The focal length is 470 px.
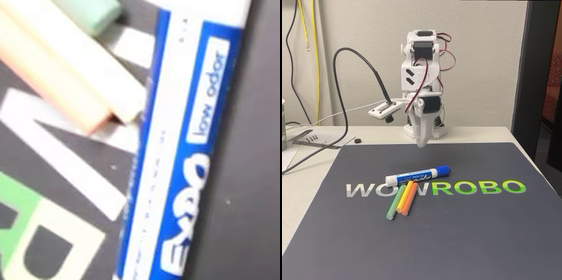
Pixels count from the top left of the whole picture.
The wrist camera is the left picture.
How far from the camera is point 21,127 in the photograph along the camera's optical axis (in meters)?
0.13

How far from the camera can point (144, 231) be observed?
10.8 centimetres

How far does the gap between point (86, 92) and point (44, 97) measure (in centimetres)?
1.1

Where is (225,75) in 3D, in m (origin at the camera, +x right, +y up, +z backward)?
(0.018, 0.013, -0.099)

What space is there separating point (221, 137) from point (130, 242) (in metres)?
0.03

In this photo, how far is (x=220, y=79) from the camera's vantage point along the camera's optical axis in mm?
98

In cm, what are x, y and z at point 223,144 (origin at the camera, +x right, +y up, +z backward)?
(2.0, -0.1, -11.5)

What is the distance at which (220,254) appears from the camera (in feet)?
0.40

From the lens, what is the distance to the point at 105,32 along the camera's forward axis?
0.12m

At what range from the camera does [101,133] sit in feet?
0.41

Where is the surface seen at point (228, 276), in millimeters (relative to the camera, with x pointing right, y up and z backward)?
(23, -37, -123)

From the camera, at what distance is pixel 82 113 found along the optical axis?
0.11 m

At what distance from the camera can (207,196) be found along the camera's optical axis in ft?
0.39

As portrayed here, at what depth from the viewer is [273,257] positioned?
11.9 cm

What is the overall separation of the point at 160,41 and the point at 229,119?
27 millimetres
